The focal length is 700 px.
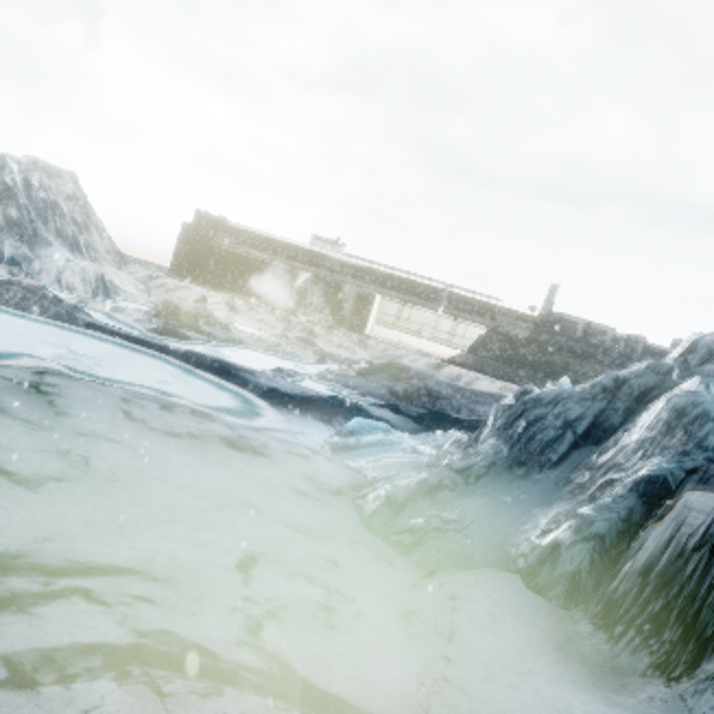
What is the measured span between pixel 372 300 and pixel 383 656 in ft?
126

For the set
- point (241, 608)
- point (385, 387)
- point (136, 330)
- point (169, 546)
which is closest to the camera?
point (241, 608)

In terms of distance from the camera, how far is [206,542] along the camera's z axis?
368 inches

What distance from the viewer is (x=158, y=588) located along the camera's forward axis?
293 inches

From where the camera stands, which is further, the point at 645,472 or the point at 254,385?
the point at 254,385

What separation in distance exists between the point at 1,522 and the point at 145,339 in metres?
16.4

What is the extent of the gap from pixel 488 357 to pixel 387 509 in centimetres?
3378

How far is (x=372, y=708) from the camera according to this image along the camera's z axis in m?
6.67

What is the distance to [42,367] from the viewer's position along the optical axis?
16.4m

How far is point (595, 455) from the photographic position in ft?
39.9

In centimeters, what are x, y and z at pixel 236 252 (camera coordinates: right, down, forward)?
(-813, -688, 4615)

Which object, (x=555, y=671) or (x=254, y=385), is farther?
(x=254, y=385)

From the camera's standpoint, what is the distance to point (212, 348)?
95.2ft

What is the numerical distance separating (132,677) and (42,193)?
37.8 metres

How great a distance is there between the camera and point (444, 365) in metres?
41.8

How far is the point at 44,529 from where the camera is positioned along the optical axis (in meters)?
8.29

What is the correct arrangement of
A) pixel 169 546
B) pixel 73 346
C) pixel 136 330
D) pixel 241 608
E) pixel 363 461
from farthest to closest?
pixel 136 330 > pixel 73 346 > pixel 363 461 > pixel 169 546 > pixel 241 608

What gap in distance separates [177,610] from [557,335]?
40.4 meters

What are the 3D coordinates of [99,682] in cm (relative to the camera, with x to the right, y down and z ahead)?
(-201, 254, 515)

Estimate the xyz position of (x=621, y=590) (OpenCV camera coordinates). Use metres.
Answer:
(3.25, 2.94, 9.01)

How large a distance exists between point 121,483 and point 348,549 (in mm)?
3705

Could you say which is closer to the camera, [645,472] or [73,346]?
[645,472]

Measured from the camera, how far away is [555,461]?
12393mm
